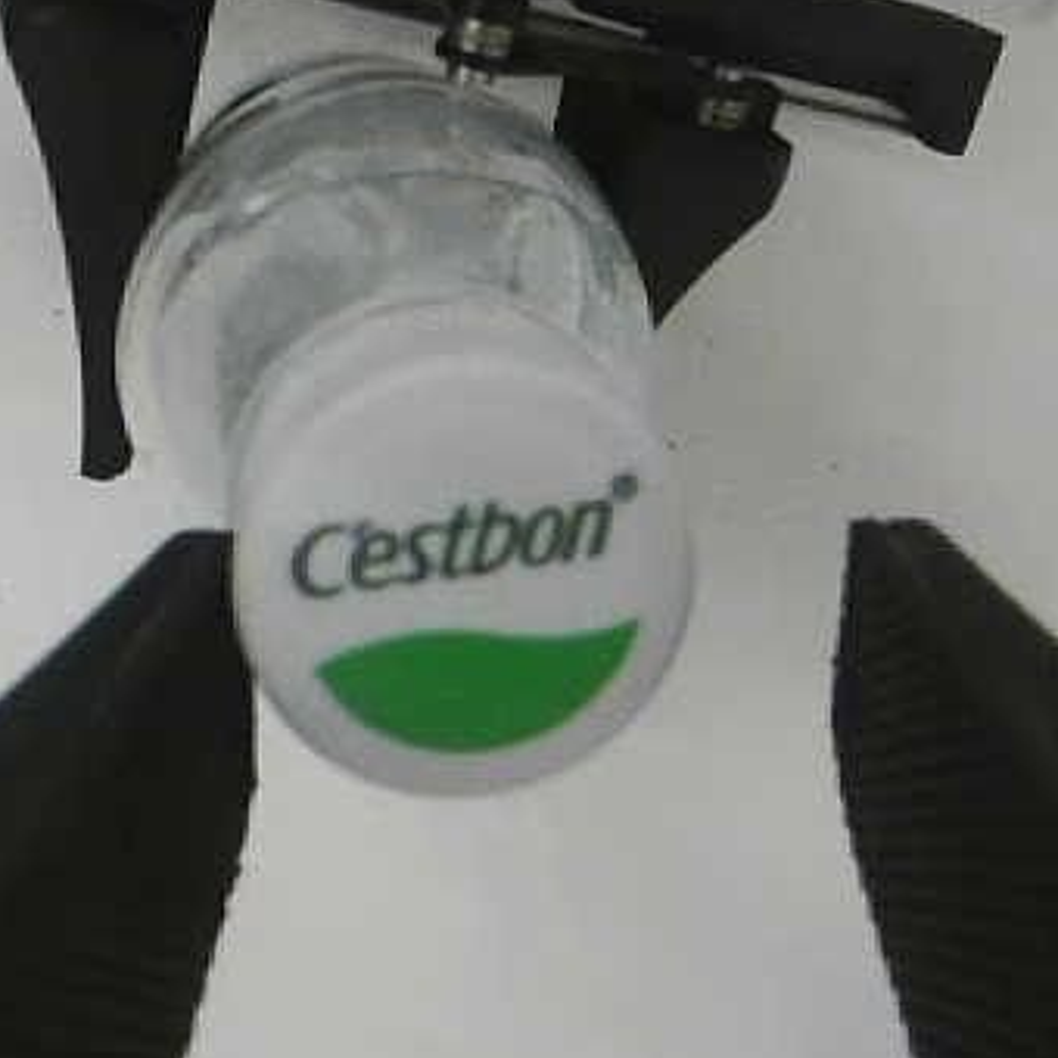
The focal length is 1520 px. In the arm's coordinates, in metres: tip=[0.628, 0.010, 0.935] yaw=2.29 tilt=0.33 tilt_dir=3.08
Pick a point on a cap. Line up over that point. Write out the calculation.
Cap: at (465, 602)
Where the gripper would land: (556, 641)
Error right in the image ~ -0.011 m
Error up in the image ~ 0.011 m
Image right, in the arm's axes = (cos(yaw), sin(yaw)) = (cos(2.29), sin(2.29)) = (-0.659, 0.752)
Image up, in the arm's axes = (-sin(yaw), cos(yaw)) = (-0.752, -0.659)
Move = error right * image right + error up * image up = -0.011 * (-0.659, 0.752) + 0.011 * (-0.752, -0.659) = (-0.001, -0.016) m
Goal = tip + move = (0.628, 0.010) + (-0.001, -0.016) = (0.627, -0.006) m
Distance to move = sqrt((-0.001)**2 + (-0.016)**2) = 0.016 m
Already lined up (within 0.02 m)? 0.016 < 0.02, so yes
